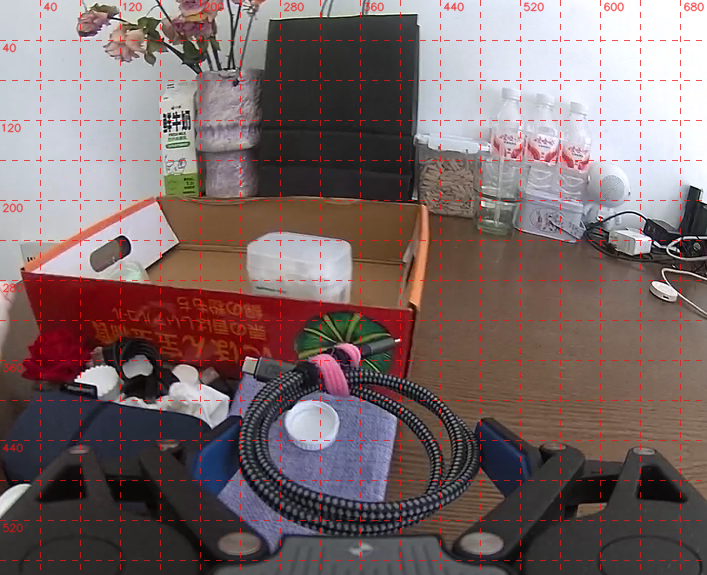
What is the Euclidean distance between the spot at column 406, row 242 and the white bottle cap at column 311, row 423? Approx. 26.3cm
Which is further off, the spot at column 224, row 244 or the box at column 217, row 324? The spot at column 224, row 244
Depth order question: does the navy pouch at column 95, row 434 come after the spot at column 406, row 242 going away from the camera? No
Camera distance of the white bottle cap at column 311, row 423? Approx. 22.0cm
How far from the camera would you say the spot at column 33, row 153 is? Approx. 88.6cm
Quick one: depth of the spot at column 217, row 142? Approx. 65.8cm
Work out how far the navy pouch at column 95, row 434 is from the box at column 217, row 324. Approx. 10.3cm
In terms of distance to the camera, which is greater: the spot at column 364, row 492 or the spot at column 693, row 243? The spot at column 693, row 243
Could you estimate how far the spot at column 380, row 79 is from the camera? Approx. 57.2cm
